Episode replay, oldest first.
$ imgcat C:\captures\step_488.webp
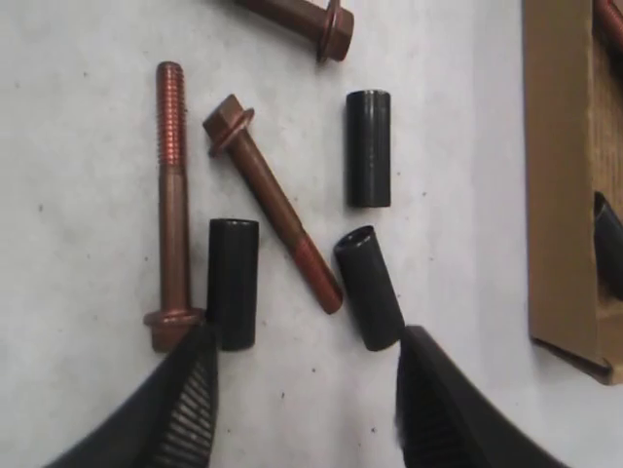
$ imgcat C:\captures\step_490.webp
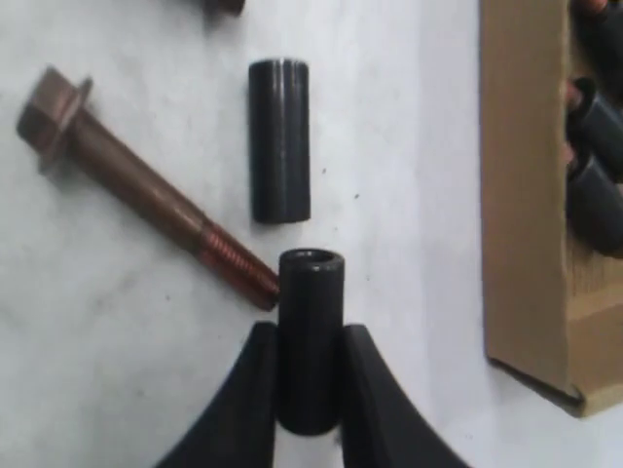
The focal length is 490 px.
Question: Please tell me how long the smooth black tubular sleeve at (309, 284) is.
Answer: Probably 4.2 cm.

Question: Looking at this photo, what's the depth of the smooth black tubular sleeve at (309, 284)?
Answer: It's roughly 10.9 cm from the lens.

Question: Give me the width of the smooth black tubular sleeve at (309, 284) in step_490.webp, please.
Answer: 1.5 cm

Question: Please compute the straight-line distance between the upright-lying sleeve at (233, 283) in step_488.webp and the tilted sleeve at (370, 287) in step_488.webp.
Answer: roughly 4.7 cm

